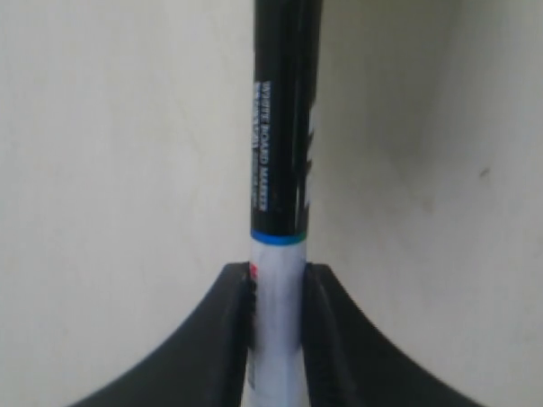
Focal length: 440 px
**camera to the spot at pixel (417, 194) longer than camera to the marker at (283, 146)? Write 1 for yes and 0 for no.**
1

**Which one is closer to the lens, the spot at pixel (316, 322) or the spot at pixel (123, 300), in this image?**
Going with the spot at pixel (316, 322).

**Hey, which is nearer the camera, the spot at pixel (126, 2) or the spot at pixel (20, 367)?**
It looks like the spot at pixel (126, 2) is nearer.

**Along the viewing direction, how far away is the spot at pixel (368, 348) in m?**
About 0.078 meters from the camera.

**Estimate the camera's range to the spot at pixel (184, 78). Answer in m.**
It's 0.143 meters away.

